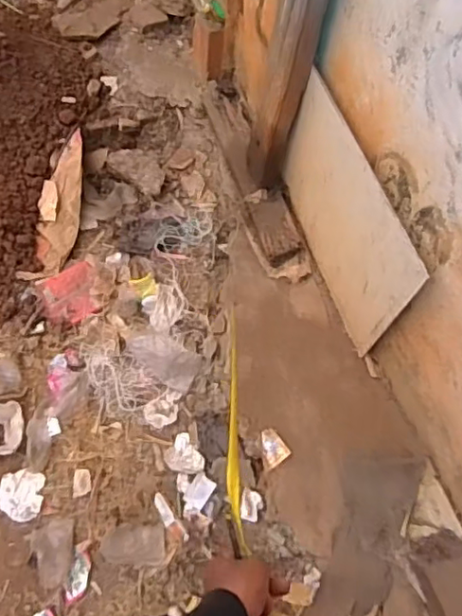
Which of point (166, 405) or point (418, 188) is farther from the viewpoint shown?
point (166, 405)

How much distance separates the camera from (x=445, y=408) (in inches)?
52.31

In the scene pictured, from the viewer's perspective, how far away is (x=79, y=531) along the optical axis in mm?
1470

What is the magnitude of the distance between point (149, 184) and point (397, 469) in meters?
1.087

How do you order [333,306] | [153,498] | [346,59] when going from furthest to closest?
[333,306] → [153,498] → [346,59]

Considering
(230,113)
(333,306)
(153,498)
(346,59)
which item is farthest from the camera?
(230,113)

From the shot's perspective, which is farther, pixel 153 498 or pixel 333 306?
pixel 333 306

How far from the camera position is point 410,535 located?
141.3 cm

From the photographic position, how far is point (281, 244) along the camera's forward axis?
1.680 m

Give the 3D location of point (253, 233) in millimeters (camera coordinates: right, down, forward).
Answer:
(66, -221, 1719)

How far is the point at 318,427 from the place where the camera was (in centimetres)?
148.6

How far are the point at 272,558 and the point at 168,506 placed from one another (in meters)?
0.273

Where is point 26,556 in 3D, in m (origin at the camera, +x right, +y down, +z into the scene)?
(-0.470, 0.565, 1.448)

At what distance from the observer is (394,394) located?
154.4 cm

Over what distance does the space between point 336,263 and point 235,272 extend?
1.100 ft

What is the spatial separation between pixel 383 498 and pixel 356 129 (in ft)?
2.831

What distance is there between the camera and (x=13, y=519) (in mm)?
1474

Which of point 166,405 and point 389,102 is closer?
point 389,102

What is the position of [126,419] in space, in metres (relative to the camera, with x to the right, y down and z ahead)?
(-0.269, 0.284, 1.582)

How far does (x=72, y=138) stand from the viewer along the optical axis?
183.1 cm

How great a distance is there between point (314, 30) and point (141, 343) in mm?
926

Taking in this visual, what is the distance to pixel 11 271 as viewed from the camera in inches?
68.23

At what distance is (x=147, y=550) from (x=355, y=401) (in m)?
0.633
